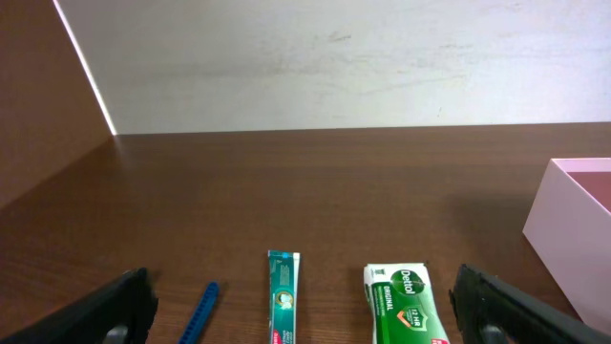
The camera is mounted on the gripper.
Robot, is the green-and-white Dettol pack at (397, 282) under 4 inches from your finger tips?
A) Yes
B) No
B
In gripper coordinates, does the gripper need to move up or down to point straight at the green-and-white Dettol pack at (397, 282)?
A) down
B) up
A
